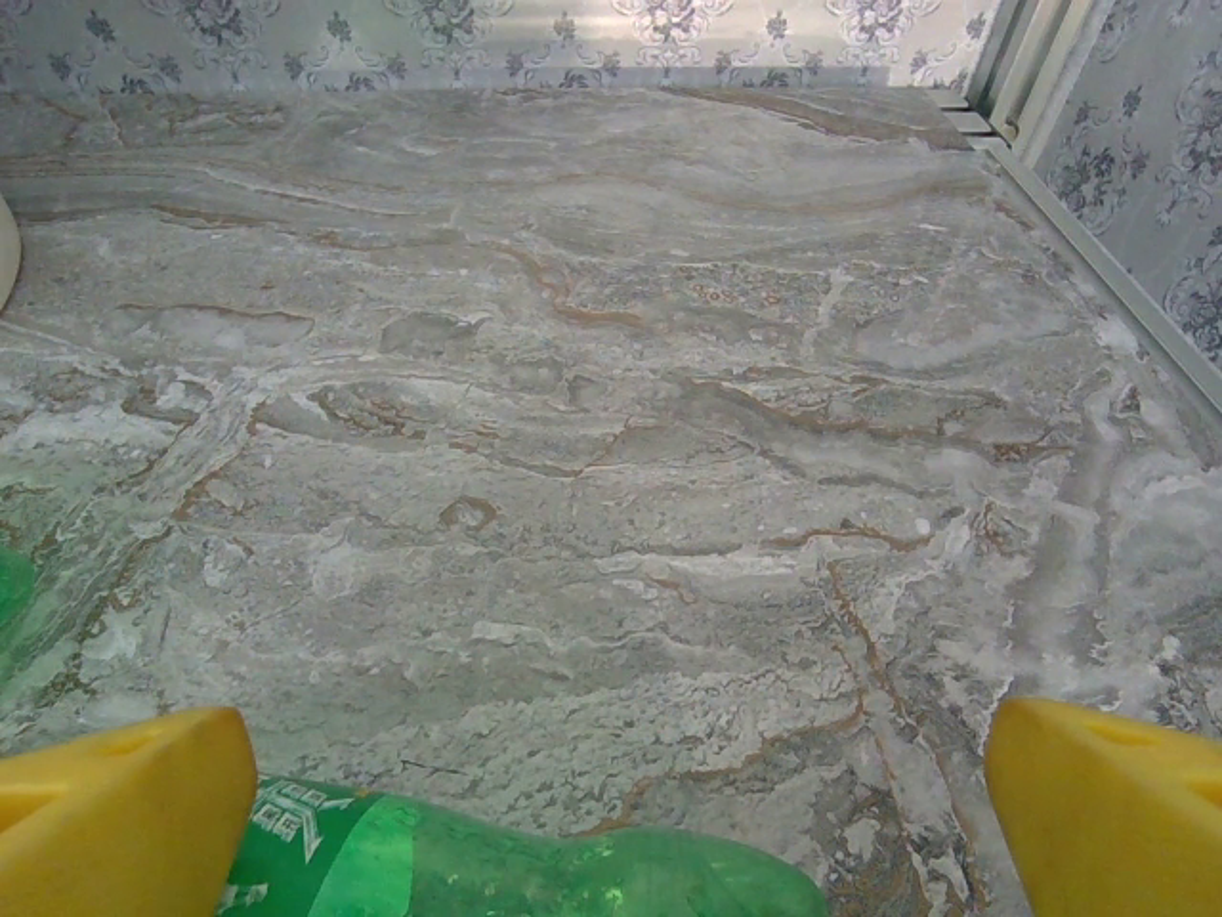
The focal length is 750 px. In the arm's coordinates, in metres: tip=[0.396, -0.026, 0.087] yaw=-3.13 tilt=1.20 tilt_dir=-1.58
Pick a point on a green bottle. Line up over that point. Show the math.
Green bottle: at (329, 851)
Going straight down, the gripper lands at: (610, 886)
Gap right in the image ≈ -0.037 m
Gap up in the image ≈ -0.010 m (measured parallel to the ground, though from here the point appears above the landing spot)
Image right, in the arm's axes = (cos(yaw), sin(yaw)) = (cos(-3.13), sin(-3.13)) = (-1.000, -0.012)
Image up, in the arm's axes = (-sin(yaw), cos(yaw)) = (0.012, -1.000)
Move = gap right × image right + gap up × image up = -0.037 × (-1.000, -0.012) + (-0.010) × (0.012, -1.000) = (0.037, 0.010) m
Target = tip + move = (0.396, -0.026) + (0.037, 0.010) = (0.433, -0.016) m
Length of the move = √(0.037² + 0.010²) = 0.038 m
Lined up to begin with (within 0.02 m)? 0.038 ≥ 0.02, so no
